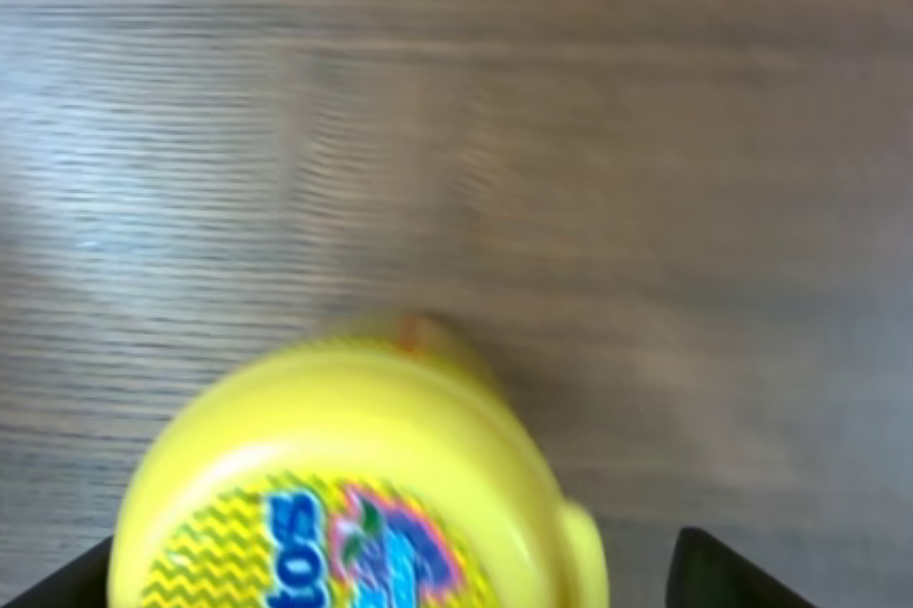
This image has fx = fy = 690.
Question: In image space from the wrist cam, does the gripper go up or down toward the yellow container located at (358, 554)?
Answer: up

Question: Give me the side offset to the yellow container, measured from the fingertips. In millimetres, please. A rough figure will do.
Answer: 4mm to the left

